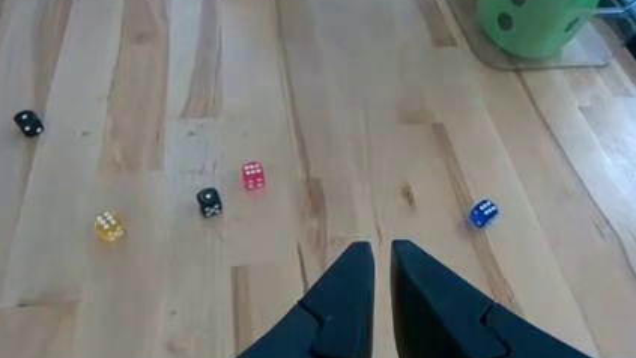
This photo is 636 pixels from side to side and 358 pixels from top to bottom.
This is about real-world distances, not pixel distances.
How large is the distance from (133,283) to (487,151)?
0.27 metres

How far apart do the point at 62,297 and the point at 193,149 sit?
130 millimetres

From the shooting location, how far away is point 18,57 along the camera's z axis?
16.10 inches

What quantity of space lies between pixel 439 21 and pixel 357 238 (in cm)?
26.8

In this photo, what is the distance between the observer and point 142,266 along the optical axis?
0.31 m

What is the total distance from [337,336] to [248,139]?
31.9 centimetres

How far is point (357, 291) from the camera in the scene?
79mm

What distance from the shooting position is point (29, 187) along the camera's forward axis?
0.34 m

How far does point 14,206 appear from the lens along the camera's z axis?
32.5 cm

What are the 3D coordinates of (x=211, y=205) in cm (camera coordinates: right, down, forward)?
(-6.9, 1.7, 32.5)

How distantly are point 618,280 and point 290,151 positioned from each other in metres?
0.25

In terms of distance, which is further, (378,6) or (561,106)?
(378,6)

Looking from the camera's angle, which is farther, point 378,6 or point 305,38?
point 378,6

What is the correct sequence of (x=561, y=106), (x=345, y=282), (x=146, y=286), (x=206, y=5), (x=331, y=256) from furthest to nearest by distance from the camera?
(x=206, y=5), (x=561, y=106), (x=331, y=256), (x=146, y=286), (x=345, y=282)

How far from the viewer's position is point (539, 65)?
452mm

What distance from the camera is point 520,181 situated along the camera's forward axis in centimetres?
36.9

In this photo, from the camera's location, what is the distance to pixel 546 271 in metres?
0.32

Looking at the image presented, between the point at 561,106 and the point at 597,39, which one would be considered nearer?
the point at 561,106

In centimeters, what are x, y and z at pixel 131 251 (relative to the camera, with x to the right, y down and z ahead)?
(-11.6, 4.6, 31.2)

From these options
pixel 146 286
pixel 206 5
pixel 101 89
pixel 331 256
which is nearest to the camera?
pixel 146 286

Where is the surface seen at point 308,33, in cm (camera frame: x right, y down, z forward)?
(-0.8, -13.4, 45.7)

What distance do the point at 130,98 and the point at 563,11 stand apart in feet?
1.18

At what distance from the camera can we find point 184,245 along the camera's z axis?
317 millimetres
